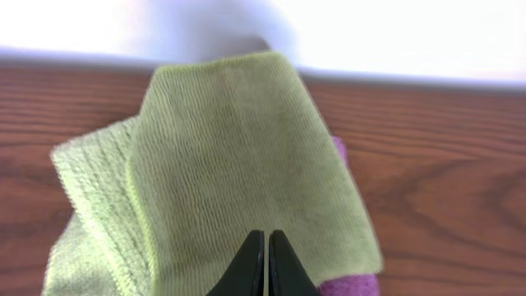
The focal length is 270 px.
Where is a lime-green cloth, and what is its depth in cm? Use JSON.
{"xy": [219, 167], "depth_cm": 14.8}
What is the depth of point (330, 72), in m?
0.25
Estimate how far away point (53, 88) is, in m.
0.21
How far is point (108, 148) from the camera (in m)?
0.14
